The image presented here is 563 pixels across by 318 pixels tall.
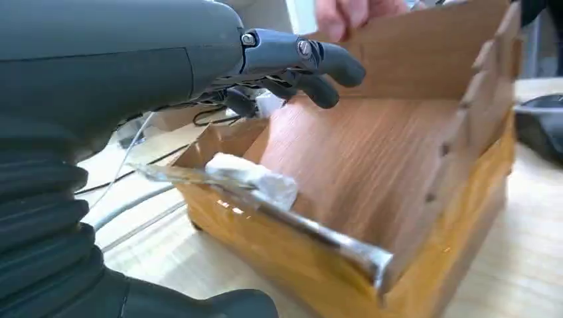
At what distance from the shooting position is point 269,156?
0.263 metres

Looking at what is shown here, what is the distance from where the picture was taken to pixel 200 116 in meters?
0.733

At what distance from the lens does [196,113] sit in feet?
2.441

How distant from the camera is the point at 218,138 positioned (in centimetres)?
27.1

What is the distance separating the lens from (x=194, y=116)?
738mm

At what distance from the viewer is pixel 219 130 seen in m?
0.272

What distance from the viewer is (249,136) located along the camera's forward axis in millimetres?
288

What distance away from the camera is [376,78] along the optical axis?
0.232 m

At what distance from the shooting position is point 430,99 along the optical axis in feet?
0.695
